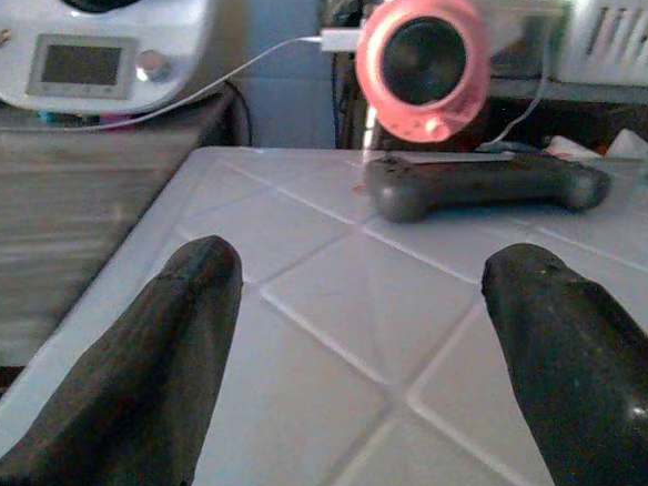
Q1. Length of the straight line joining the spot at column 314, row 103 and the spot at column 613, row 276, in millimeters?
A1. Looks like 524 mm.

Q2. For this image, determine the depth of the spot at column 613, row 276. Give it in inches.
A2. About 10.9 in.

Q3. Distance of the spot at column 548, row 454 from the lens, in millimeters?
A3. Around 75 mm.

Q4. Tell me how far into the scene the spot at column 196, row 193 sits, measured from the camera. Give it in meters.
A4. Looks like 0.351 m.

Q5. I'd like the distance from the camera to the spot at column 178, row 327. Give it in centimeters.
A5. Depth: 6.8 cm.

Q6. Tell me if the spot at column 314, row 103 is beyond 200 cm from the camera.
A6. no

